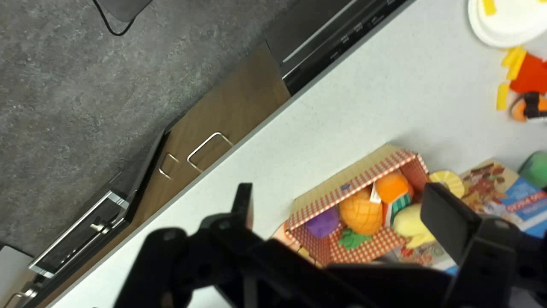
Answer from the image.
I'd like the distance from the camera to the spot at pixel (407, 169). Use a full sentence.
From the viewpoint of this photo, the spot at pixel (407, 169) is 22.4 inches away.
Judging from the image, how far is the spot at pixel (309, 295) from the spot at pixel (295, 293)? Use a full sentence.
The Euclidean distance from the spot at pixel (309, 295) to the spot at pixel (295, 293) measures 0.2 inches.
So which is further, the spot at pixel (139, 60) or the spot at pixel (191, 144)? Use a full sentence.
Of the pair the spot at pixel (139, 60) and the spot at pixel (191, 144), the one farther out is the spot at pixel (139, 60).
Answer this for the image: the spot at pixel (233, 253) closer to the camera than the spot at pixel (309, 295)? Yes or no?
no
